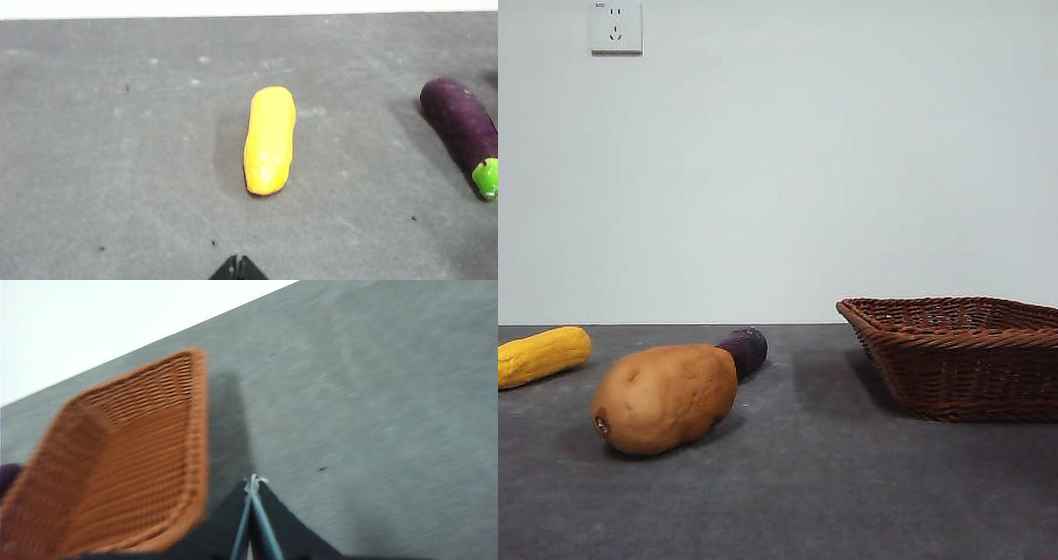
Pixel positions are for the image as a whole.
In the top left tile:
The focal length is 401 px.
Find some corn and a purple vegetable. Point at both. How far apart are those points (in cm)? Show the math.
Corn: at (268, 138), depth: about 31.0 cm
Purple vegetable: at (463, 134), depth: about 34.3 cm
Offset in the image plane: about 16.7 cm
Depth offset = 34.3 - 31.0 = 3.3 cm
Total distance = sqrt(offset in the image plane^2 + depth offset^2) = sqrt(16.7^2 + 3.3^2) = 17.0 cm
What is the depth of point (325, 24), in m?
0.641
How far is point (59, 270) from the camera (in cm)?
24.2
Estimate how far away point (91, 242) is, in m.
0.260
